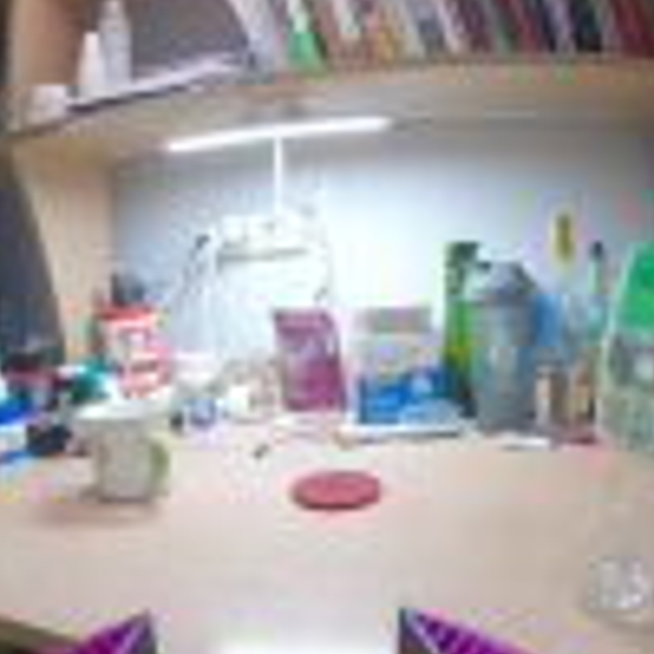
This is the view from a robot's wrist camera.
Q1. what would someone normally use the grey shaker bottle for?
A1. It's normally used for mixing and drinking shakes, such as protein drinks.

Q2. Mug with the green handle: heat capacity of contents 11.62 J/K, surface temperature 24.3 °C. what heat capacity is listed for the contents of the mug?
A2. The listed heat capacity of the mug's contents is 11.62 J/K.

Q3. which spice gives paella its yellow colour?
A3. Saffron

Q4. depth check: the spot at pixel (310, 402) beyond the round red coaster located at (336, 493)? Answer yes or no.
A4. Yes

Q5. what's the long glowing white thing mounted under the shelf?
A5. A light bar

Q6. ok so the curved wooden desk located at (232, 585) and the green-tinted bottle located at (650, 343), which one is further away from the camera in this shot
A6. The curved wooden desk

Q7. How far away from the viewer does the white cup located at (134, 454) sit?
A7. 0.533 m

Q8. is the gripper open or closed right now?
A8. The gripper is open.

